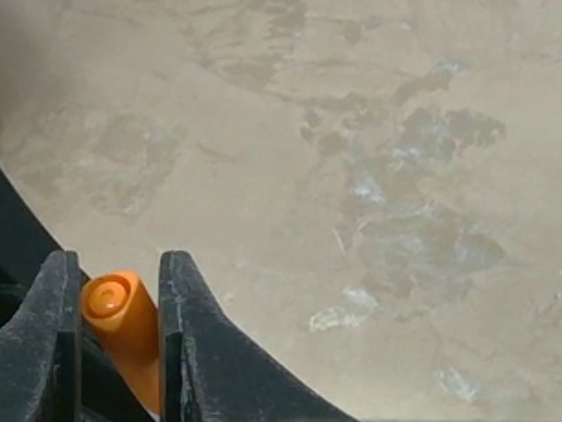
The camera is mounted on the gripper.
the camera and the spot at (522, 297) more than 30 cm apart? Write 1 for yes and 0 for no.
1

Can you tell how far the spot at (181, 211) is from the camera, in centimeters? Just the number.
54.6

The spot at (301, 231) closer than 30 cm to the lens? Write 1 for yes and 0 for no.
0

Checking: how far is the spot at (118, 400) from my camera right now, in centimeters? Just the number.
17.9

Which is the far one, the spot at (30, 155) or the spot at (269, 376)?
spot at (30, 155)

